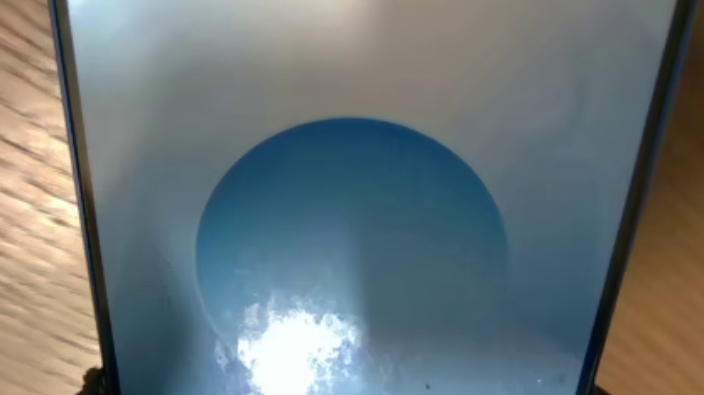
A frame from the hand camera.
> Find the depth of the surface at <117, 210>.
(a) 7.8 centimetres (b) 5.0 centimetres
(a) 7.8 centimetres
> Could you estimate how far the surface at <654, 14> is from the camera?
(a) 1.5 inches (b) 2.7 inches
(b) 2.7 inches
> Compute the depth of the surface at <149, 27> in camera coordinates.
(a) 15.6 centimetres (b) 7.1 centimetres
(b) 7.1 centimetres
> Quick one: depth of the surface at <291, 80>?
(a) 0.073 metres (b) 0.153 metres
(a) 0.073 metres
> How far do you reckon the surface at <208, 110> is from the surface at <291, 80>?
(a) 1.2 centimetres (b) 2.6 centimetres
(a) 1.2 centimetres
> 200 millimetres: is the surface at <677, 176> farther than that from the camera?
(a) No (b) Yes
(a) No
